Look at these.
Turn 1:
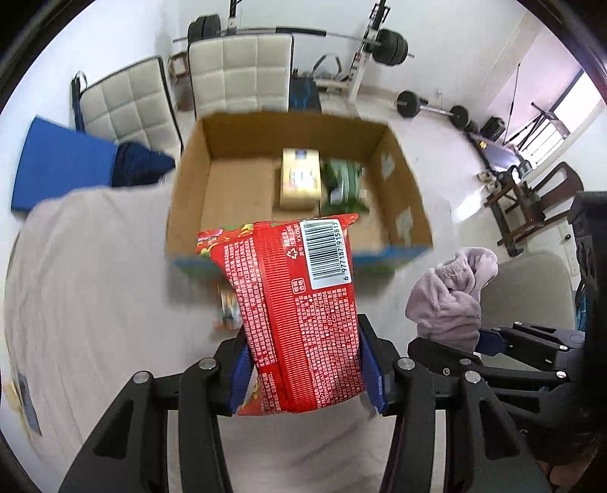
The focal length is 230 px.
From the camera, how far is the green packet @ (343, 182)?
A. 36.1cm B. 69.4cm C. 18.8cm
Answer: A
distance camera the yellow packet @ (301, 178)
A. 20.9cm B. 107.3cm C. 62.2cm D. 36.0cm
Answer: D
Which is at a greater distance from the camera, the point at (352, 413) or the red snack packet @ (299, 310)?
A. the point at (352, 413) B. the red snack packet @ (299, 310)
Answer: A
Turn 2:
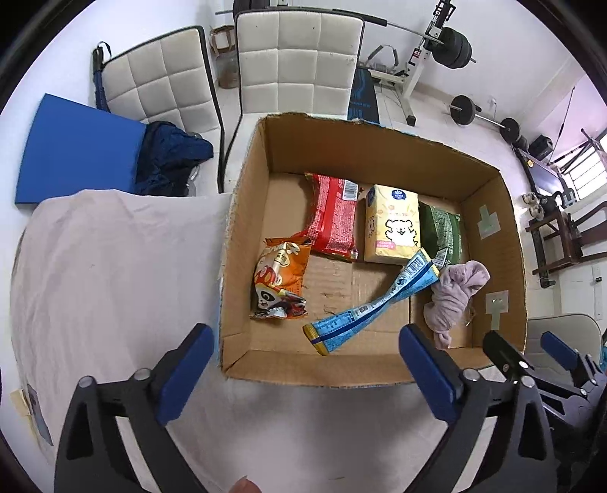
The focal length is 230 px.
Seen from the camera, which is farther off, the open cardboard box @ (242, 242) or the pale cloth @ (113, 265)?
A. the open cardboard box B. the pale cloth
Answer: B
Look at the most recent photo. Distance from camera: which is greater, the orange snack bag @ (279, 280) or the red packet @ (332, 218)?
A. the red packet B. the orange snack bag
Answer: A
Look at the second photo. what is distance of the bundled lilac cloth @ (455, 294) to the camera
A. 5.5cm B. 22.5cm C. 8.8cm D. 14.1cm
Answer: B
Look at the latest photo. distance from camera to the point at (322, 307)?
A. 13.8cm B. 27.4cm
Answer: B
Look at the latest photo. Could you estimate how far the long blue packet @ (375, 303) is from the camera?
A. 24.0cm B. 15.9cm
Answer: A
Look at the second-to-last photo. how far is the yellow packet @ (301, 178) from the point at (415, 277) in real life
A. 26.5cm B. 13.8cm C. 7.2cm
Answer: A
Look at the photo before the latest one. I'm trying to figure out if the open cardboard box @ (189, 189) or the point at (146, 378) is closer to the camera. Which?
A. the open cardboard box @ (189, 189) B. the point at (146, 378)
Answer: B
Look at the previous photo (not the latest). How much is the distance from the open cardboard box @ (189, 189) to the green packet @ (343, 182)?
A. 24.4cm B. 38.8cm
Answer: A
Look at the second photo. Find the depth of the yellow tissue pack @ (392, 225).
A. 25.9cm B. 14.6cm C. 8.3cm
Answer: A
